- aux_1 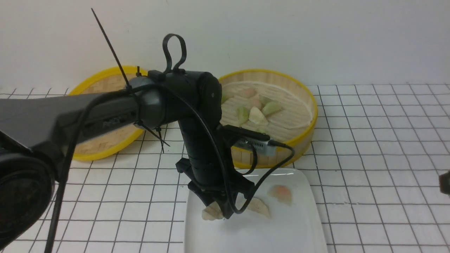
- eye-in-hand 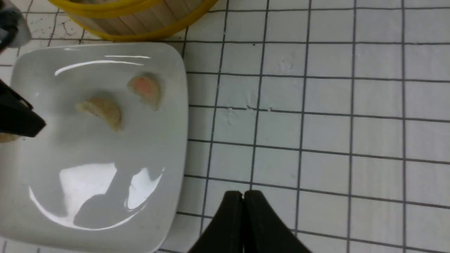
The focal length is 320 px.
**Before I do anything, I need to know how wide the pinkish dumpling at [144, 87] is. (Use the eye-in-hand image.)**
3.6 centimeters

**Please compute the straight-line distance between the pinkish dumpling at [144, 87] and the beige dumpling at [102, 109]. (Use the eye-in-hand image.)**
5.3 centimeters

